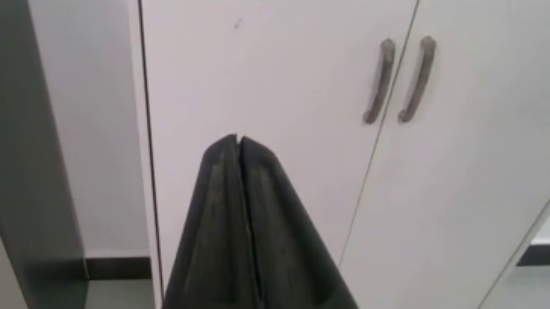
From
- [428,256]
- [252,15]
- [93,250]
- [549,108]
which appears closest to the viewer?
[252,15]

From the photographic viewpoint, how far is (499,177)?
61.4 centimetres

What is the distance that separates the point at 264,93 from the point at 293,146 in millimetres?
76

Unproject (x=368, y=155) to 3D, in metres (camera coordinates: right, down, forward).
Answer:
(0.100, 0.002, 0.563)

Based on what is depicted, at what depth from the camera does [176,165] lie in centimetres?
53.0

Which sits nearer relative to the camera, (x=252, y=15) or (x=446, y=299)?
(x=252, y=15)

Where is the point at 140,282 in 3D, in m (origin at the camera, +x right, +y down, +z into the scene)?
(-0.291, 0.277, 1.021)

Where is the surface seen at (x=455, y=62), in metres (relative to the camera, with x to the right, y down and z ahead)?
(0.170, -0.087, 0.507)

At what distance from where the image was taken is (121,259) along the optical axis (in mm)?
981

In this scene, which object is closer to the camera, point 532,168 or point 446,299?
point 532,168

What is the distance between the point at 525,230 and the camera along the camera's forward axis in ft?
2.231

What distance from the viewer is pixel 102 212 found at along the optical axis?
0.904 m

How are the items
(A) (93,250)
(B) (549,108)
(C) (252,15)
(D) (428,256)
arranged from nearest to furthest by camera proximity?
1. (C) (252,15)
2. (B) (549,108)
3. (D) (428,256)
4. (A) (93,250)

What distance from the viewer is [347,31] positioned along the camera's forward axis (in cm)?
46.8

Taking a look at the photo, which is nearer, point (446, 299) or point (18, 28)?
point (18, 28)

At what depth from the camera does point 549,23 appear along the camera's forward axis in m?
0.498

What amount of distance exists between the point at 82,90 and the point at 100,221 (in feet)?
0.957

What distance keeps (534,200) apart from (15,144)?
0.654 m

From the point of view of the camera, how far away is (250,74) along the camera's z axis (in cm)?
47.8

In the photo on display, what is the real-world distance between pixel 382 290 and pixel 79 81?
1.811 ft

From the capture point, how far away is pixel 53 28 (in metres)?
0.682

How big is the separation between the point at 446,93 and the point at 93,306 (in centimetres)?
79.1

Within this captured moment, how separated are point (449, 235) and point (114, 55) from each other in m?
0.531
